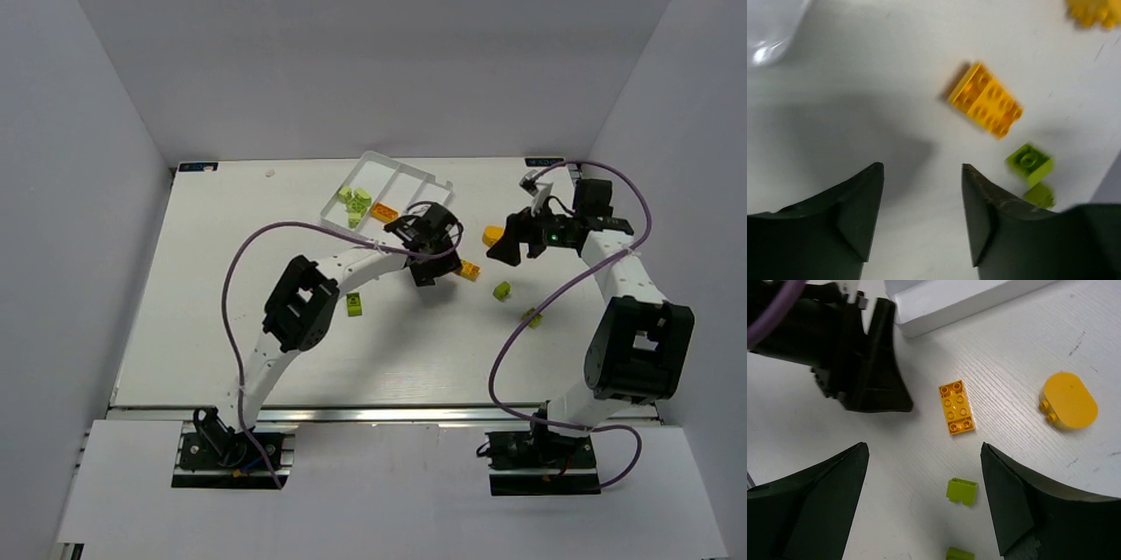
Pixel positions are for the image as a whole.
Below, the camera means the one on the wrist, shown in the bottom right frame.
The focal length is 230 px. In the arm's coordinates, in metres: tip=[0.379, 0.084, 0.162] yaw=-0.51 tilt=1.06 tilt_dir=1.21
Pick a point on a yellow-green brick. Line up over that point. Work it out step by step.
Yellow-green brick: pixel (961, 490)
Where the gripper would land: (959, 454)
Gap right in the picture ~ 0.008 m
Gap up in the picture ~ -0.040 m
Picture right, in the arm's axes = (cos(yaw), sin(yaw)) = (cos(-0.51), sin(-0.51)) = (0.873, -0.488)
Picture up, in the arm's axes = (-sin(yaw), cos(yaw)) = (0.488, 0.873)
Move = gap right * picture right + gap up * picture up = 0.008 * (0.873, -0.488) + (-0.040) * (0.488, 0.873) = (-0.013, -0.039) m
Goal = tip + move = (0.379, 0.084) + (-0.013, -0.039) = (0.366, 0.045) m
Distance to move = sqrt((-0.013)**2 + (-0.039)**2) = 0.041 m
Lined up to begin with (within 0.02 m)? 0.041 >= 0.02, so no
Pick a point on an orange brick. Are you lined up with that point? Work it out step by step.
Orange brick: pixel (956, 408)
Where the gripper would land: (959, 454)
Gap right in the picture ~ 0.001 m
Gap up in the picture ~ 0.056 m
Picture right, in the arm's axes = (cos(yaw), sin(yaw)) = (cos(-0.51), sin(-0.51)) = (0.873, -0.488)
Picture up, in the arm's axes = (-sin(yaw), cos(yaw)) = (0.488, 0.873)
Move = gap right * picture right + gap up * picture up = 0.001 * (0.873, -0.488) + 0.056 * (0.488, 0.873) = (0.028, 0.048) m
Goal = tip + move = (0.379, 0.084) + (0.028, 0.048) = (0.407, 0.132) m
Distance to move = sqrt(0.028**2 + 0.048**2) = 0.056 m
Lined up (within 0.02 m)? 0.056 >= 0.02, so no
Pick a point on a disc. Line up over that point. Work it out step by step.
Disc: pixel (1068, 400)
Where the gripper would land: (959, 454)
Gap right in the picture ~ 0.121 m
Gap up in the picture ~ 0.054 m
Picture right, in the arm's axes = (cos(yaw), sin(yaw)) = (cos(-0.51), sin(-0.51)) = (0.873, -0.488)
Picture up, in the arm's axes = (-sin(yaw), cos(yaw)) = (0.488, 0.873)
Move = gap right * picture right + gap up * picture up = 0.121 * (0.873, -0.488) + 0.054 * (0.488, 0.873) = (0.132, -0.012) m
Goal = tip + move = (0.379, 0.084) + (0.132, -0.012) = (0.511, 0.072) m
Distance to move = sqrt(0.132**2 + (-0.012)**2) = 0.133 m
Lined up to begin with (within 0.02 m)? 0.133 >= 0.02, so no
